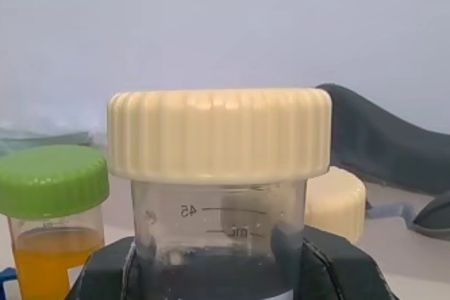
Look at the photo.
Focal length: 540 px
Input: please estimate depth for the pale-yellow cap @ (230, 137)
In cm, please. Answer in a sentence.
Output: The camera sees the pale-yellow cap @ (230, 137) at a depth of 6.7 cm.
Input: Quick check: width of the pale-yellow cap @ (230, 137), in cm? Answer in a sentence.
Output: The estimated width of the pale-yellow cap @ (230, 137) is 1.2 cm.
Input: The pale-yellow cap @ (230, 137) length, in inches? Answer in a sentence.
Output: The longest visible dimension of the pale-yellow cap @ (230, 137) is 1.2 in.
